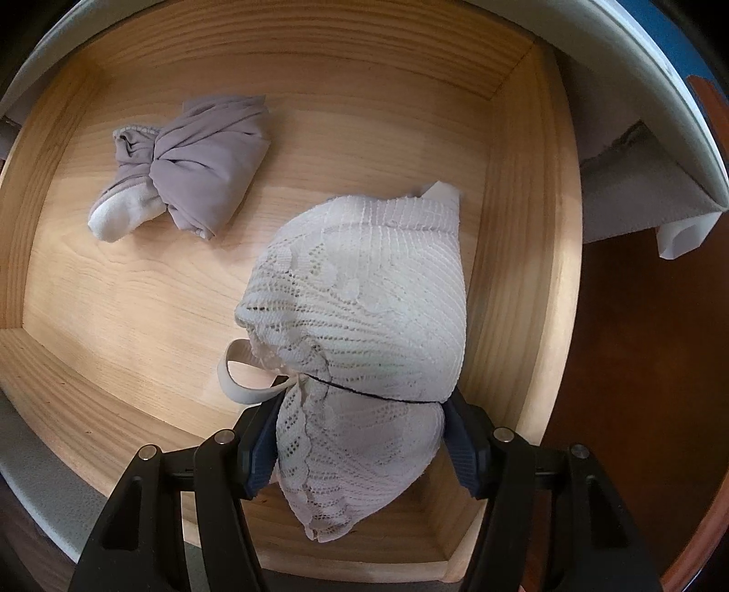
How far from point column 207, row 353 is point column 433, row 165, in mm? Just the number. -> 187
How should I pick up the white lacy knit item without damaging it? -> Grip gently and avoid snagging the knit
what is distance of the drawer wall at pixel column 515, row 227 to the camera
Answer in mm. Just the number. -> 119
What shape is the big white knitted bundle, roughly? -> Oblong, pinched in near its lower part
Compute the depth of point column 351, row 209 in camera coordinates. Answer in mm. Just the number. -> 91
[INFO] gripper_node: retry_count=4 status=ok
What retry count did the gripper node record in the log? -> The gripper node recorded a retry count of 4.
Taking depth into account, what's the distance between the drawer wall at pixel column 515, row 227 and point column 428, row 158, in mm? Just the number. -> 79
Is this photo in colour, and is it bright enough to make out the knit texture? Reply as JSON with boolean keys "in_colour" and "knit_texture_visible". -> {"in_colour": true, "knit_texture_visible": true}
